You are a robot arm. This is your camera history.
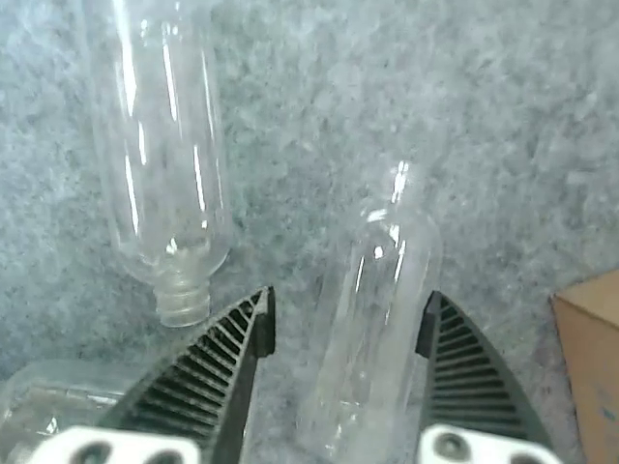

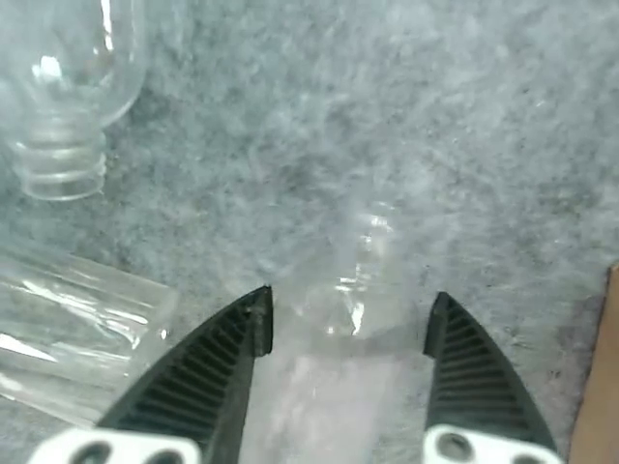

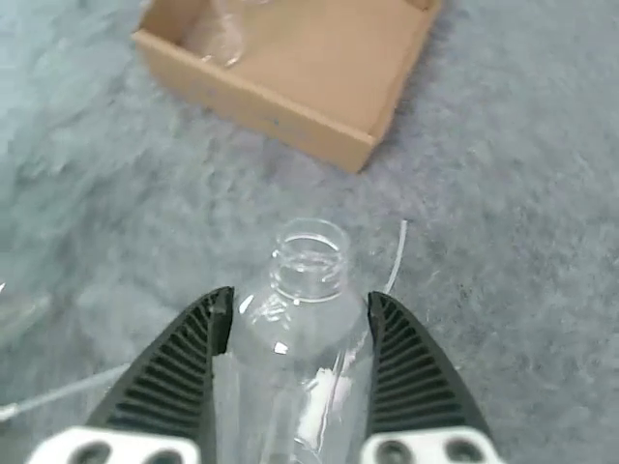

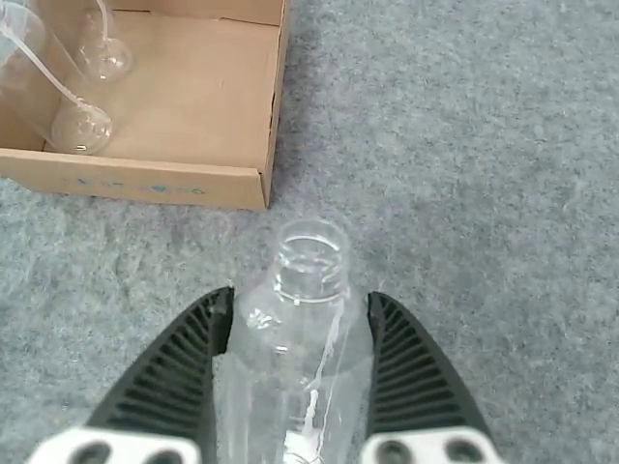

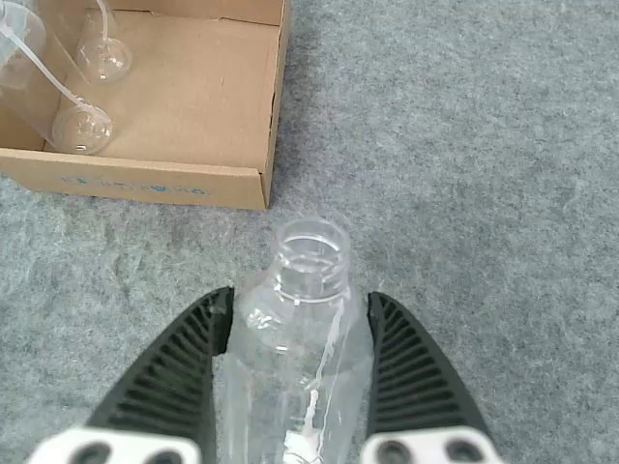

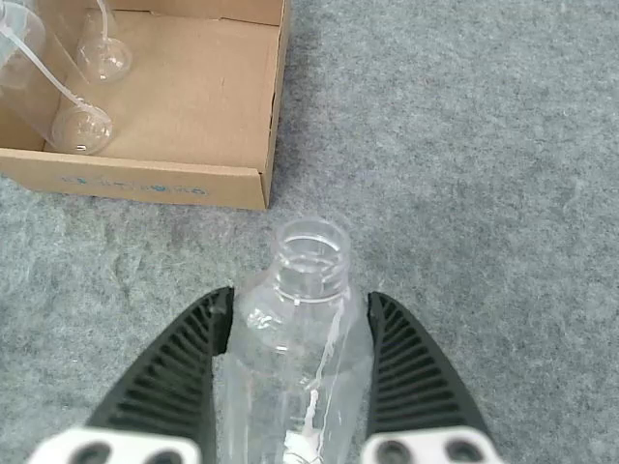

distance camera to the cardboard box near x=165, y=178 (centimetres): 24.3
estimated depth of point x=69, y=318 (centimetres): 26.1
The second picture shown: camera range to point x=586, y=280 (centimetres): 14.0
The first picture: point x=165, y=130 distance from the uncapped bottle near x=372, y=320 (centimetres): 11.7
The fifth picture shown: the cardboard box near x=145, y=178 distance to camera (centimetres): 24.4
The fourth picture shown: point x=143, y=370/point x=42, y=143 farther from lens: point x=42, y=143
